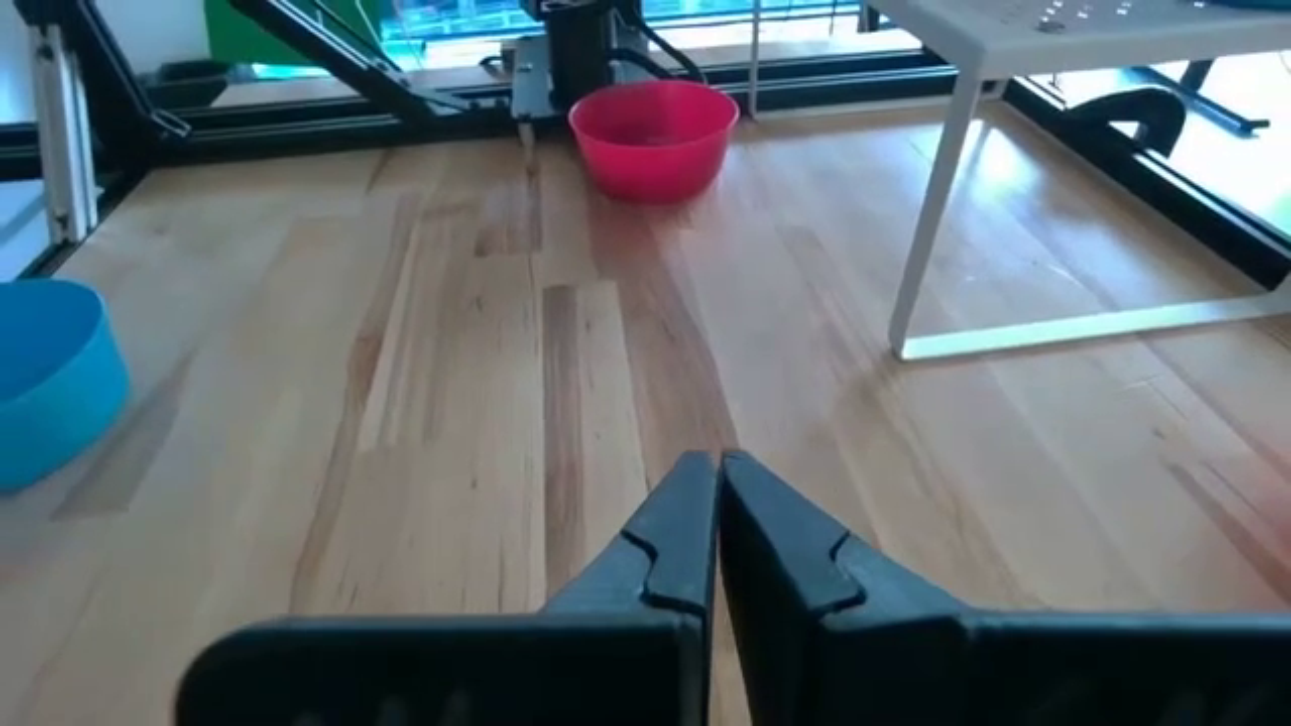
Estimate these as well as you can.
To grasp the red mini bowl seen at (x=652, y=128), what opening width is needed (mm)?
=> approximately 99 mm
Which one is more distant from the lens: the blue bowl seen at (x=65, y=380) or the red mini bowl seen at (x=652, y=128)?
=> the red mini bowl
